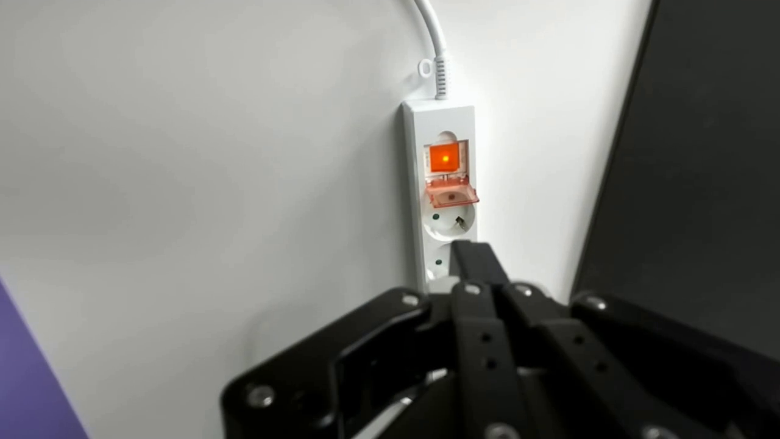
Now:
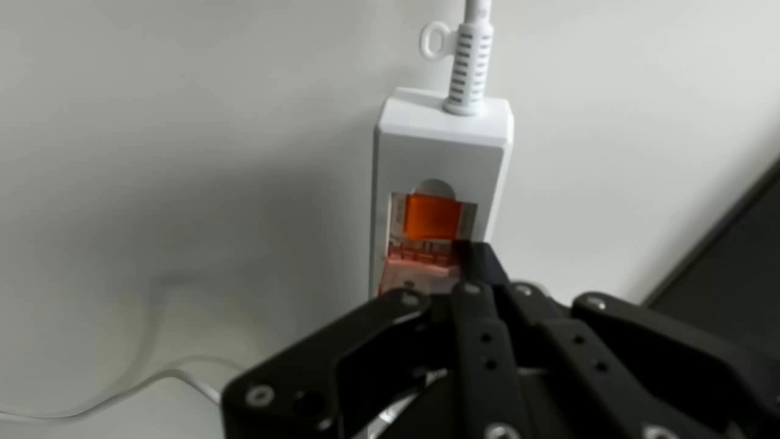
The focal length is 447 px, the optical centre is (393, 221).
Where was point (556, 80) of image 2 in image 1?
[499, 110]
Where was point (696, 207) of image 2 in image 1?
[600, 151]
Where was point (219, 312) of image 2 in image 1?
hidden
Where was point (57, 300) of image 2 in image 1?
[195, 394]
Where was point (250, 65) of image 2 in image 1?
[319, 164]
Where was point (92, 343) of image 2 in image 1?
hidden
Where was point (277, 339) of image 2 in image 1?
hidden
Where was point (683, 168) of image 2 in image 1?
[584, 133]
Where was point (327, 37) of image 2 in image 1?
[363, 132]
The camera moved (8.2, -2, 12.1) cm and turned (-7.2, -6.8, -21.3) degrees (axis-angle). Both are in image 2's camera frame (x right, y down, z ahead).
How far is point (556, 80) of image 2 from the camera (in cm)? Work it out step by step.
Same point in image 1: (499, 110)
Lens distortion: small
With the camera's turn undone = (499, 110) rotated by (7.2, 6.8, 21.3) degrees = (608, 104)
Shift in x = 608 − 556 = 52 px
Pixels from centre = 608 − 393 = 215 px
Depth = (focal length × move right − pixels from centre × move ahead) / shift = (447 × 8.2 − 215 × 12.1) / 52 = (3665.4 − 2601.5) / 52 = 1063.9 / 52 = 20.5 cm
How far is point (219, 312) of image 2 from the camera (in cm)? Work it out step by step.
Same point in image 1: hidden, so can't triangulate
Estimated depth ≈ 31.9 cm
